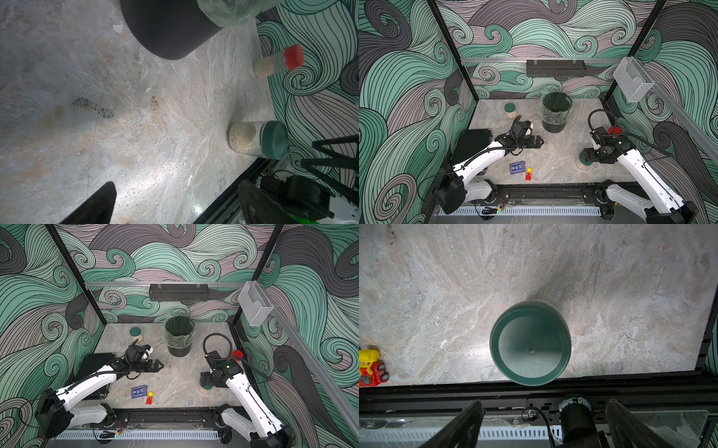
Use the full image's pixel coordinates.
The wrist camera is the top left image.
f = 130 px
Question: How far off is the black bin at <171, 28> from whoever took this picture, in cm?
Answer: 19.5 centimeters

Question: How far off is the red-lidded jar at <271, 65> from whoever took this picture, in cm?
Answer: 42.9 centimeters

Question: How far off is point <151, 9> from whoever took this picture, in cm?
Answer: 18.2 centimeters

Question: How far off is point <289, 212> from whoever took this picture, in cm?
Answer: 31.9 centimeters

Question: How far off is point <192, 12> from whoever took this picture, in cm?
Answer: 15.7 centimeters

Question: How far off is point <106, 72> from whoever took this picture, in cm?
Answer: 21.2 centimeters

